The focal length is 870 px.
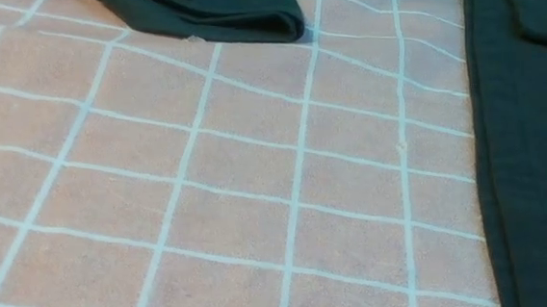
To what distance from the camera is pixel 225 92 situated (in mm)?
432

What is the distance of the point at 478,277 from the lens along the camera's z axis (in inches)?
13.50

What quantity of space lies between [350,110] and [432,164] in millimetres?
54

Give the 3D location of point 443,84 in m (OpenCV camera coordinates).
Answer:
(0.092, -0.038, 0.465)

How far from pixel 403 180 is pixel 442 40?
5.78 inches

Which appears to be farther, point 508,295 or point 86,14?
point 86,14

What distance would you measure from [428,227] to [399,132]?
0.235 feet

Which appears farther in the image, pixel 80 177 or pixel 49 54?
pixel 49 54

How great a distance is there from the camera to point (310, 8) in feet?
1.706

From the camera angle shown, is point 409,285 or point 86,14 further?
point 86,14

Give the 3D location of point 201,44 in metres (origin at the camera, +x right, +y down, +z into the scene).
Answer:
(-0.038, -0.058, 0.467)

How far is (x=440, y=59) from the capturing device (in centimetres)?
48.9

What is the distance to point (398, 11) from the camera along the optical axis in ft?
1.750

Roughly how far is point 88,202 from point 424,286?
0.137 meters

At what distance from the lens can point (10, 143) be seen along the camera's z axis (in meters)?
0.380

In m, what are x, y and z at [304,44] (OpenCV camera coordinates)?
(0.017, -0.060, 0.482)

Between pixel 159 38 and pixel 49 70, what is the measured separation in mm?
64

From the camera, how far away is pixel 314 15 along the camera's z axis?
511mm

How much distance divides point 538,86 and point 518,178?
9.4 centimetres

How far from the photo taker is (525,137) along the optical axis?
427mm

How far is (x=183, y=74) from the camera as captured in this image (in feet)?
1.449
